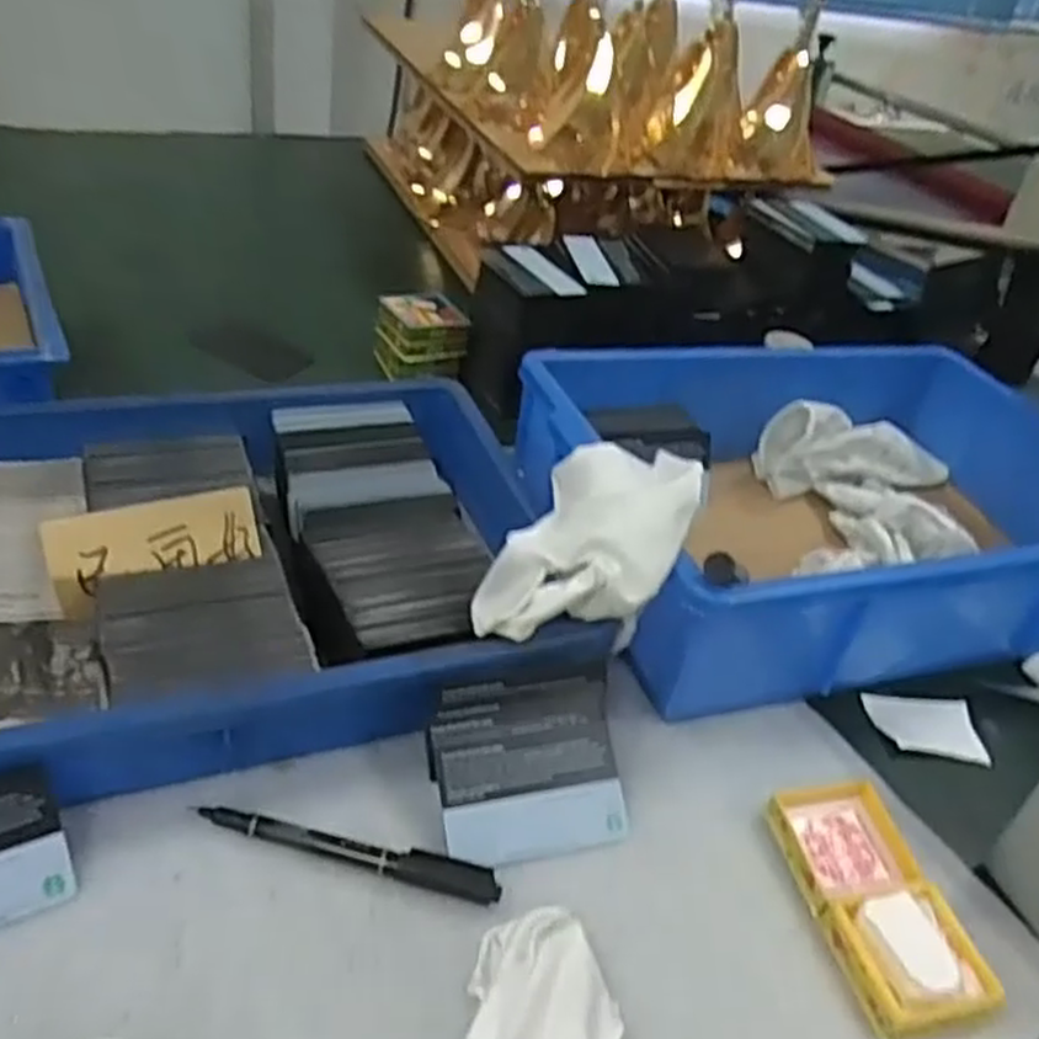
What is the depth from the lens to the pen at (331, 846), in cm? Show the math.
Edge pixels: (199, 807), (502, 890)
Actual size parallel to the image plane ≈ 13.2 cm
Size in the image = √((502 − 199)² + (890 − 807)²) = 314 px
Focal length ≈ 930 px
Depth = focal length × actual size / size in the image = 930 × 13.2 / 314 = 39.1 cm
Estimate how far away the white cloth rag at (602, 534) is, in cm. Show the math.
Edge pixels: (476, 635), (701, 464)
Actual size parallel to the image plane ≈ 14.2 cm
Size in the image = √((701 − 476)² + (635 − 464)²) = 283 px
Depth = focal length × actual size / size in the image = 930 × 14.2 / 283 = 46.7 cm
